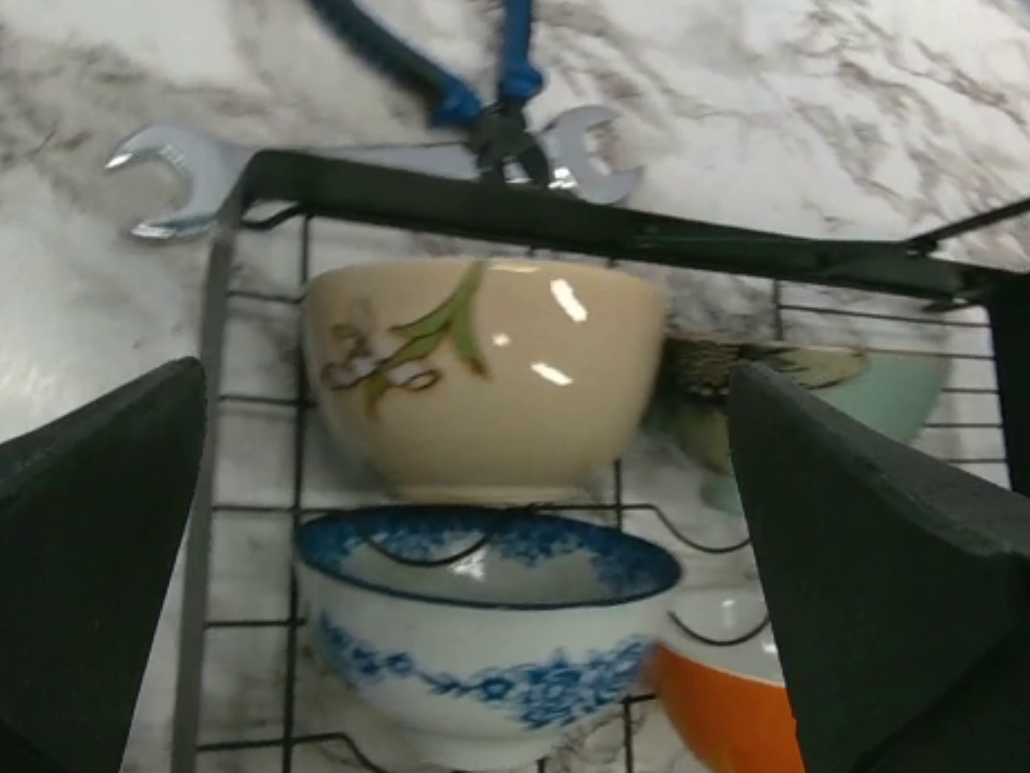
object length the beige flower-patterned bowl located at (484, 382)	10.1 centimetres
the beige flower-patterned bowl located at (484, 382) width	6.8 centimetres
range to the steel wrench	31.9 centimetres
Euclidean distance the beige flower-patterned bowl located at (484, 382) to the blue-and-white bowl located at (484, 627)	6.1 centimetres
